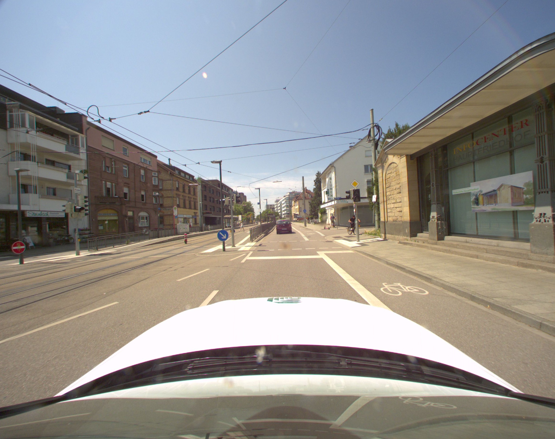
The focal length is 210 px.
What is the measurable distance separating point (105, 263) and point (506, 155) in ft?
50.1

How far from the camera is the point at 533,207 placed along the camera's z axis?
16.6ft

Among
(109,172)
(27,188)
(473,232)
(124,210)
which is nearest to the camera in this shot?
(473,232)

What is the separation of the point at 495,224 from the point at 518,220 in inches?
26.6

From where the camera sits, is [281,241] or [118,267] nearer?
[118,267]

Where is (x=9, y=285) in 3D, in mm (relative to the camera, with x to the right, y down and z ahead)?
(-8061, 1972, 6164)

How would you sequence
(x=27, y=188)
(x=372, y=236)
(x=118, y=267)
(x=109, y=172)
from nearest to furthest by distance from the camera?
(x=118, y=267) < (x=372, y=236) < (x=27, y=188) < (x=109, y=172)

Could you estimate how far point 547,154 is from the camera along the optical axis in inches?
205

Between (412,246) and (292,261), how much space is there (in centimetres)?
548

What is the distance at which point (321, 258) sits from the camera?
804 centimetres

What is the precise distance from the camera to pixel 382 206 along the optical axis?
12208mm

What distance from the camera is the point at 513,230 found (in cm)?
625

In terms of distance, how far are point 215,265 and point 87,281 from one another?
364 centimetres

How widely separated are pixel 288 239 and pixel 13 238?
23.2 meters

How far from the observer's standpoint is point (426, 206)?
966cm

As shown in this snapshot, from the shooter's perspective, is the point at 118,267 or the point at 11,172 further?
the point at 11,172

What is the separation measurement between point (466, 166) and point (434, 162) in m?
2.57

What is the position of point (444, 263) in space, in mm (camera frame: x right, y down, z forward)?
(4582, 1261, 5829)

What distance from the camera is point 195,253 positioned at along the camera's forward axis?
1097 centimetres

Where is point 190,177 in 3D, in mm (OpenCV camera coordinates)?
(-23939, -10535, 54529)

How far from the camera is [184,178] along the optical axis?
2028 inches

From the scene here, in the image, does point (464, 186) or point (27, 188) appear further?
point (27, 188)

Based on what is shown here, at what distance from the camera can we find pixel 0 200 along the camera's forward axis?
671 inches
